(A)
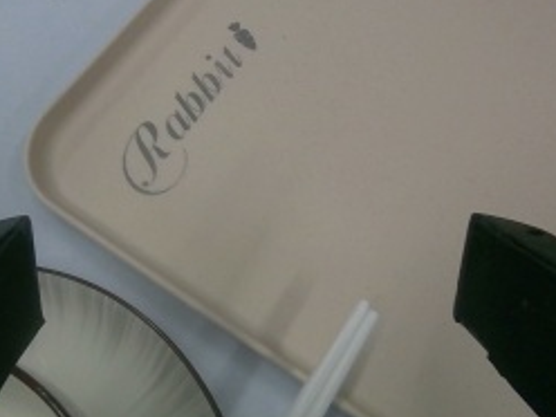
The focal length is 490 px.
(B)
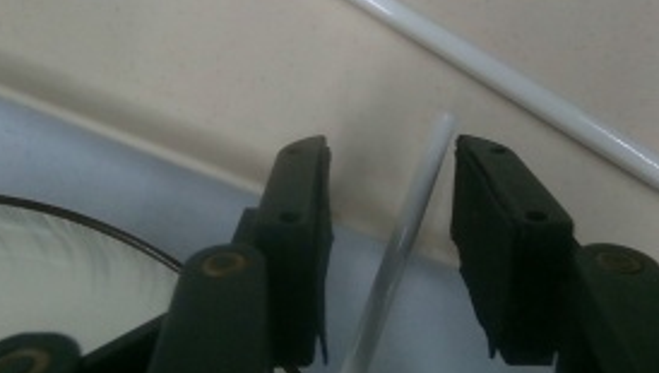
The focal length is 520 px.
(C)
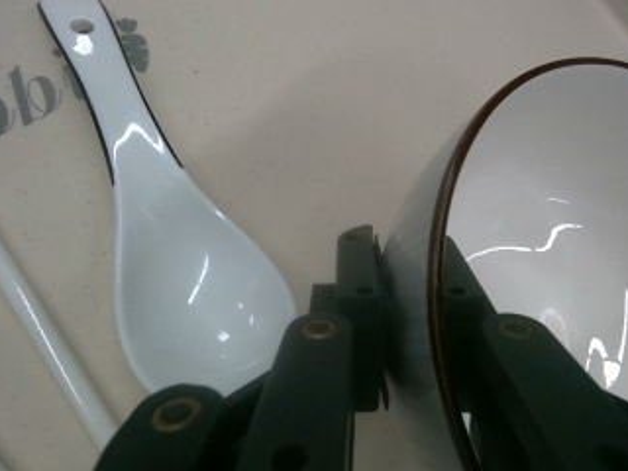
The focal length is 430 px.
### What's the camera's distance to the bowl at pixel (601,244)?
0.148m

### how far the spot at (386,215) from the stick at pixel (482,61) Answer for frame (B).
0.046m

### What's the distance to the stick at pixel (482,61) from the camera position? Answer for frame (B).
0.129m

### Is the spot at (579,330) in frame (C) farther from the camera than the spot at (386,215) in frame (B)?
yep

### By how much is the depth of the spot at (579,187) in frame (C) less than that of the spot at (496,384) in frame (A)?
0.050m

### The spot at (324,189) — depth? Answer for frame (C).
0.150m

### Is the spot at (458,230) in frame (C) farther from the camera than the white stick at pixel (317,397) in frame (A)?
nope

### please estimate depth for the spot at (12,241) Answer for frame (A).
0.078m

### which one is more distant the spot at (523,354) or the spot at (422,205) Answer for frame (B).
the spot at (422,205)

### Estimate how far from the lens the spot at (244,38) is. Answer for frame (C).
0.157m

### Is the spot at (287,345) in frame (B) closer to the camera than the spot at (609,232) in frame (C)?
yep

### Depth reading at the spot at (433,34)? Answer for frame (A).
0.252m

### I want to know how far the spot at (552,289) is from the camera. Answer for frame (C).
0.155m

